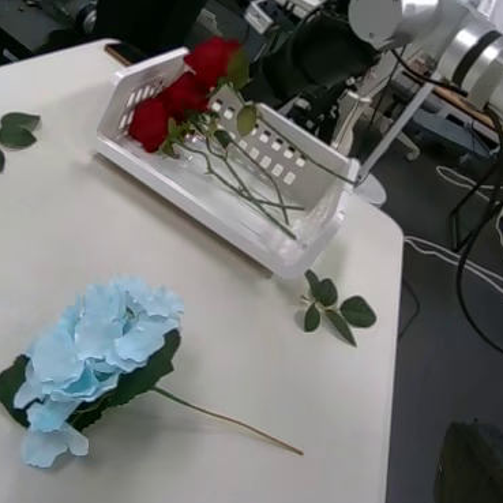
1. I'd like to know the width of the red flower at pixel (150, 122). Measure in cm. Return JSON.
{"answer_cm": 6.4}
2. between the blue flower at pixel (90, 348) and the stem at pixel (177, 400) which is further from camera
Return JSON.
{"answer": "stem"}
